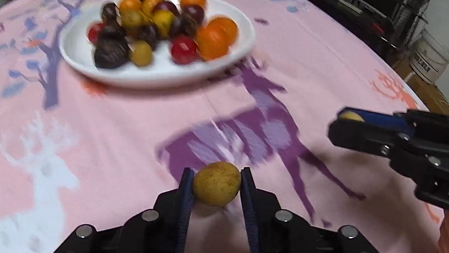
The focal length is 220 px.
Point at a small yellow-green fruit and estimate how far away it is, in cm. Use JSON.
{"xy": [217, 182], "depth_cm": 10.9}
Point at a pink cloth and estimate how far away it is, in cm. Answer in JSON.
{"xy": [41, 150], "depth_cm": 15.1}
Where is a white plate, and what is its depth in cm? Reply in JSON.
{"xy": [77, 51], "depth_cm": 22.1}
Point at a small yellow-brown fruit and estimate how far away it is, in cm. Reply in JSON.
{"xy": [142, 56], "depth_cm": 21.5}
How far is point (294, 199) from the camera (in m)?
0.16
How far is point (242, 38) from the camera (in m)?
0.27
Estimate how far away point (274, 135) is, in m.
0.20
